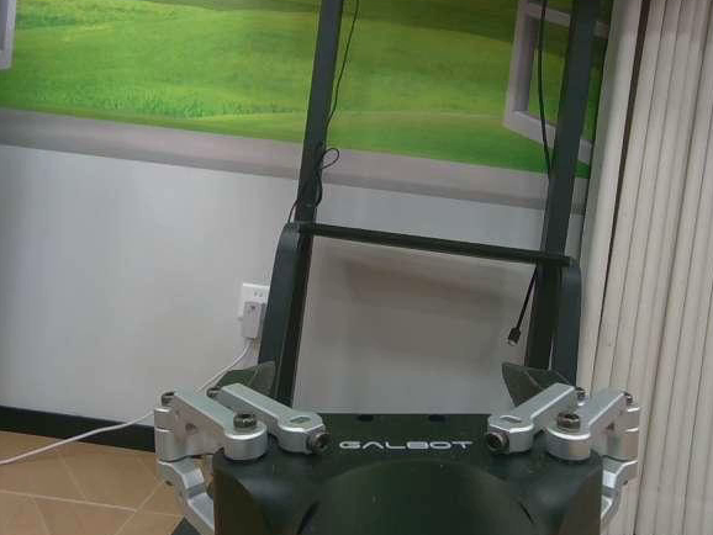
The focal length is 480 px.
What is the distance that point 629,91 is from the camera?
0.960m

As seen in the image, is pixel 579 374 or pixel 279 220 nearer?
pixel 579 374

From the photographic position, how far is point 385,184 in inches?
44.24

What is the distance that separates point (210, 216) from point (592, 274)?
2.815 ft

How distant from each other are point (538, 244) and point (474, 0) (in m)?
0.585

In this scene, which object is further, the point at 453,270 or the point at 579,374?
the point at 453,270

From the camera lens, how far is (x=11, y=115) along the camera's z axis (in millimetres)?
1147

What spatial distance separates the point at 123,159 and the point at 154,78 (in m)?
0.205

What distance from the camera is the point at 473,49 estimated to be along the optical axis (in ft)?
3.606

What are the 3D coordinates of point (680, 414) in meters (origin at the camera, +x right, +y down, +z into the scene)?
(0.662, 0.302, 0.969)

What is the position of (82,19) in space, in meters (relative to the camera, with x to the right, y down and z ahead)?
(-0.647, -0.587, 1.130)

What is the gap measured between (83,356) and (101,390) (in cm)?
9.2

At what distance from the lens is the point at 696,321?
0.963 m

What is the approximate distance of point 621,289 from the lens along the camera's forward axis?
96.8cm

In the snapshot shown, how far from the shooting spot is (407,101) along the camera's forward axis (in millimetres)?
1111

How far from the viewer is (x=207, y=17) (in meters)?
1.119

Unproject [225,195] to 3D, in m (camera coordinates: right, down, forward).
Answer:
(-0.310, -0.170, 1.139)

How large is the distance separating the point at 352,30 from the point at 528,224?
61.1cm

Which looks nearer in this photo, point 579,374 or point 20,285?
point 579,374

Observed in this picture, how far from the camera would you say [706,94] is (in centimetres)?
94.7

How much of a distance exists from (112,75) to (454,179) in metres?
0.841
